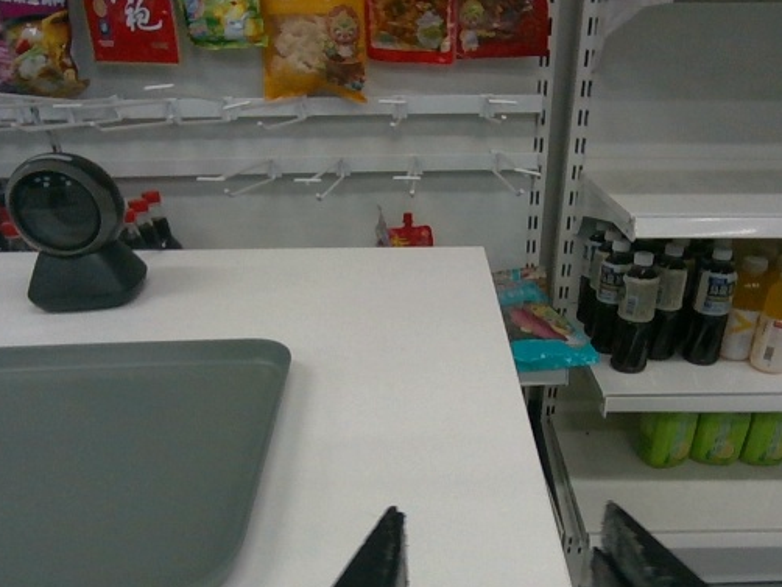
- Along the approach axis, how far is the tray at (84, 466) ahead of the jaws (centimeters)? No need to be exact. Tell me briefly.
- Estimated 22 cm.
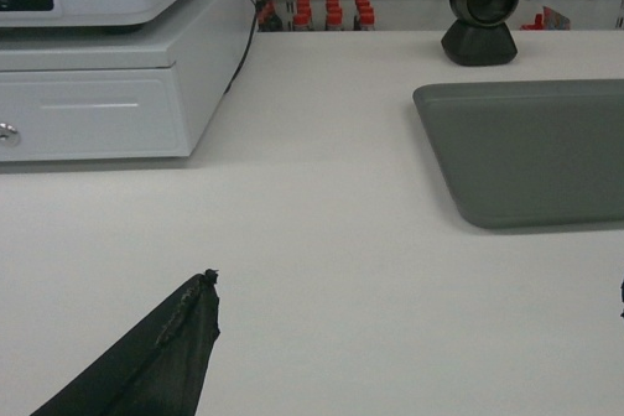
- Along the approach axis, how far is the white cash register at (88, 40) ahead of the jaws (centimeters)? No need to be exact. Tell me briefly.
- Estimated 34 cm.
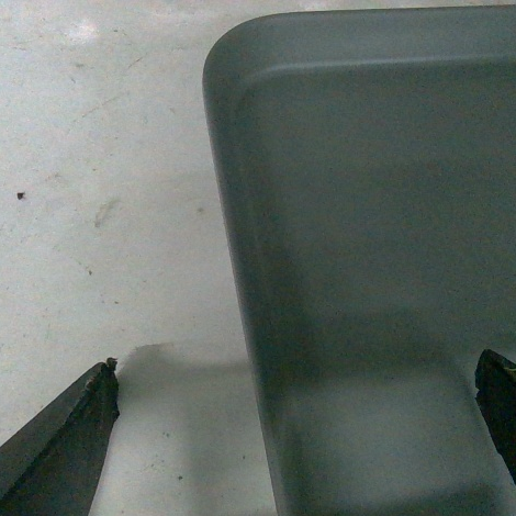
- Along the approach axis, how far is the tray at (410, 197) ahead of the jaws (centimeters)? No need to be exact. Tell me briefly.
- Estimated 6 cm.
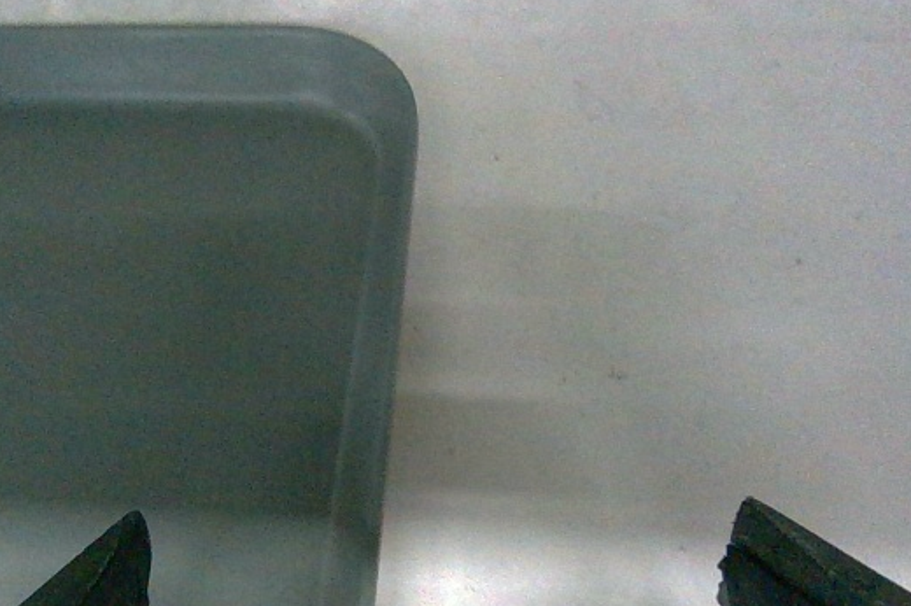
- Along the approach axis, how far is the tray at (77, 251) ahead of the jaws (centimeters)? No need to be exact. Tell me briefly.
- Estimated 8 cm.
